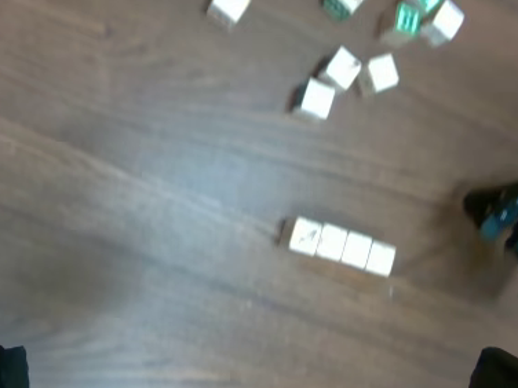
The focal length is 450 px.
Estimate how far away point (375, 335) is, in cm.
51.4
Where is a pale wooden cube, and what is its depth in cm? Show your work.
Pixel: (338, 74)
Opposite edges: (330, 84), (354, 55)
Apparent size = √((354 − 330)² + (84 − 55)²) = 38 px
Real size ≈ 4.1 cm
Depth = focal length × real size ÷ apparent size = 450 × 4.1 ÷ 38 = 48.6 cm
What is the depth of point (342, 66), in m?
0.467
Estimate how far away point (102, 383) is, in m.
0.430
